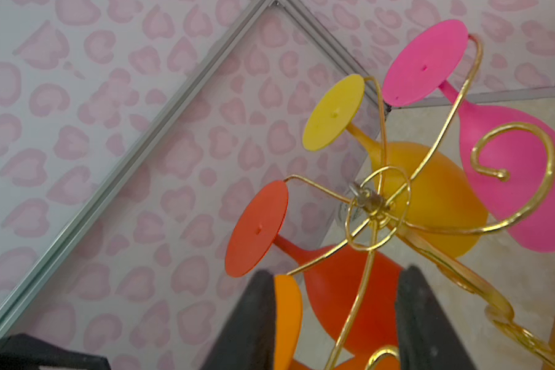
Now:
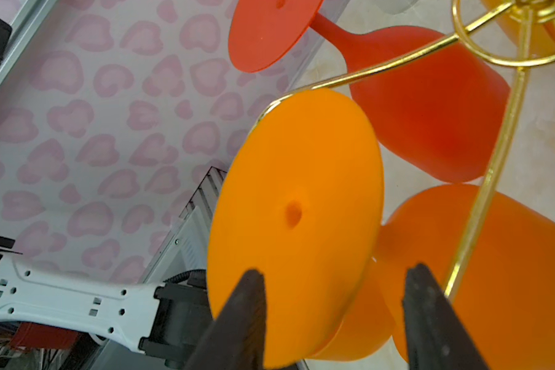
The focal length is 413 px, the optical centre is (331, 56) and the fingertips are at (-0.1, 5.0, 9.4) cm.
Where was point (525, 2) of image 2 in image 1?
[373, 218]
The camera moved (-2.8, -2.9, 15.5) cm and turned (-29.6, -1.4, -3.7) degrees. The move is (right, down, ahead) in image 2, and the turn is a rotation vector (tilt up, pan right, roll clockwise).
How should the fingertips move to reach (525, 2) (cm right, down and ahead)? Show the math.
Match in image 1: (373, 218)
Lens distortion: small
Corrected for the turn = (373, 218) rotated by (29.6, 1.4, 3.7) degrees = (377, -1)
Disparity in x = 377 - 525 = -148 px
Pixels from centre = 377 - 331 = 46 px
Depth = (focal length * move right - pixels from centre * move ahead) / disparity = (413 * (-2.8) - 46 * 15.5) / (-148) = (-1156.4 - 713) / (-148) = -1869.4 / (-148) = 12.6 cm
Right of the camera = (x - centre x) * depth / focal length = (525 - 331) * 12.6 / 413 = 5.9 cm
Down from the camera = (y - centre y) * depth / focal length = (2 - 56) * 12.6 / 413 = -1.6 cm
From the fingertips = (right, down, depth) - fingertips = (5.9, -1.6, 12.6) - (-0.1, 5.0, 9.4) = (6.0, -6.6, 3.2) cm
Is that point where the fingertips would close? no
